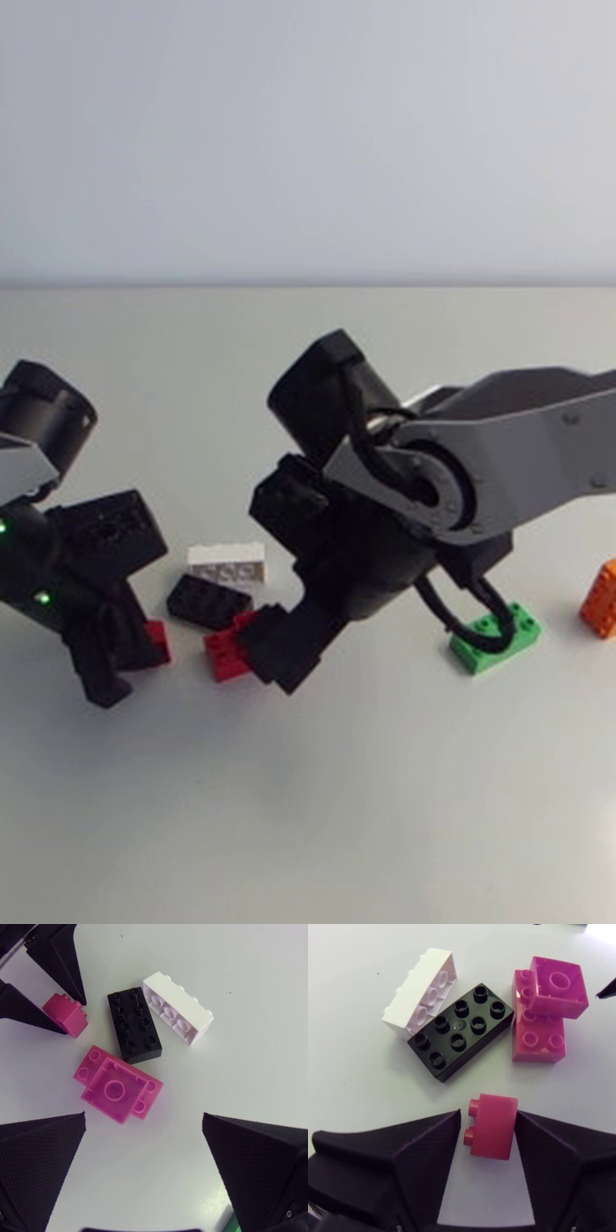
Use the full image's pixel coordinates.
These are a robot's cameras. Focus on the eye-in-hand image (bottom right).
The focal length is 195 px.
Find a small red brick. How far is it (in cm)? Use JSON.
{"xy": [495, 1129], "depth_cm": 8.8}
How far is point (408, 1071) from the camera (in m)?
0.13
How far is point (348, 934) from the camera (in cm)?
17.6
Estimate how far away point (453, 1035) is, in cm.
11.1
